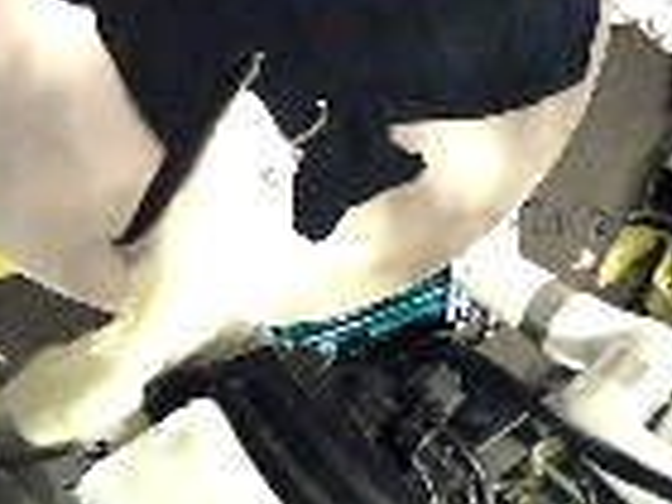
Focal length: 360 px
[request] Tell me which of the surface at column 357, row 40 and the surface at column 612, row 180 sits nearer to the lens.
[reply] surface at column 357, row 40
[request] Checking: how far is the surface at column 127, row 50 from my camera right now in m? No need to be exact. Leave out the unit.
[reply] 0.20
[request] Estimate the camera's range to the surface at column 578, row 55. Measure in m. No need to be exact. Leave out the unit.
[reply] 0.35
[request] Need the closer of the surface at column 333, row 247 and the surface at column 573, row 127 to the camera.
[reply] surface at column 333, row 247
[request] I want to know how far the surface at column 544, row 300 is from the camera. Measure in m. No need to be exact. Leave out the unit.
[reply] 0.43
